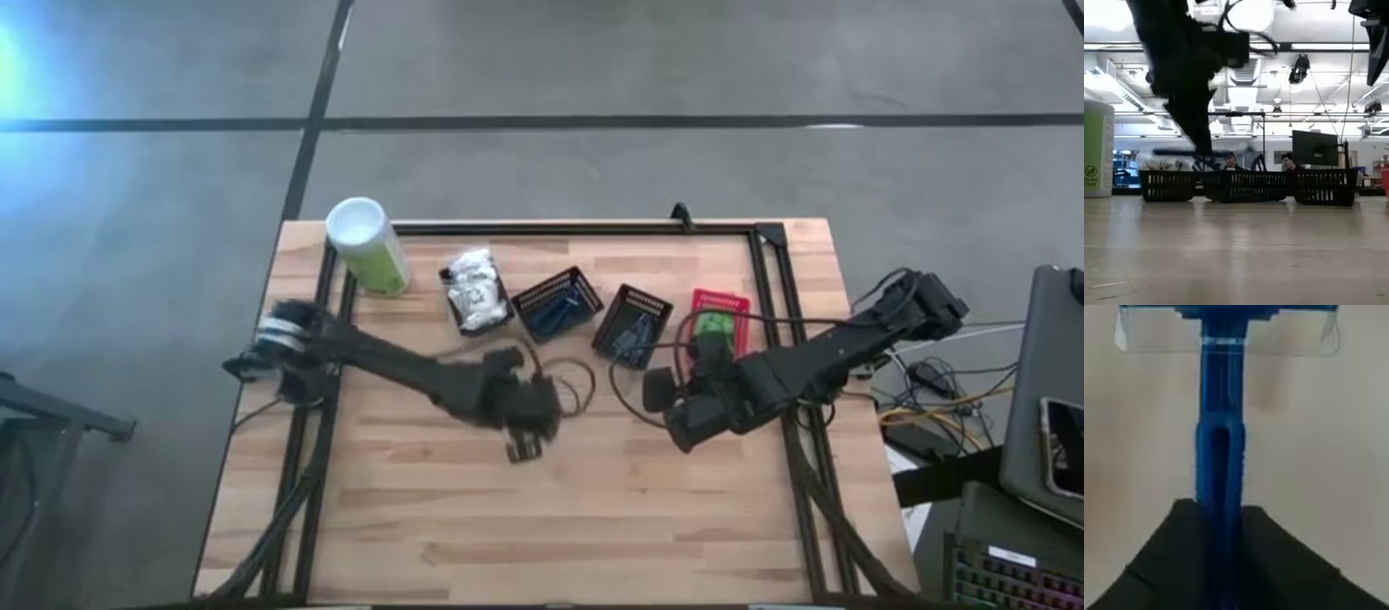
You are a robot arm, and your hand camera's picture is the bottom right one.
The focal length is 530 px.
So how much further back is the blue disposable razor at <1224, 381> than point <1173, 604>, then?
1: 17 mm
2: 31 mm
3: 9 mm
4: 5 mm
2
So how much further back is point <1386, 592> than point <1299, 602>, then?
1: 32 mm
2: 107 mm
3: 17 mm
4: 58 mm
2
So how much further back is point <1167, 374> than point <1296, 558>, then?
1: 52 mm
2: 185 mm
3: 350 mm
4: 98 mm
4
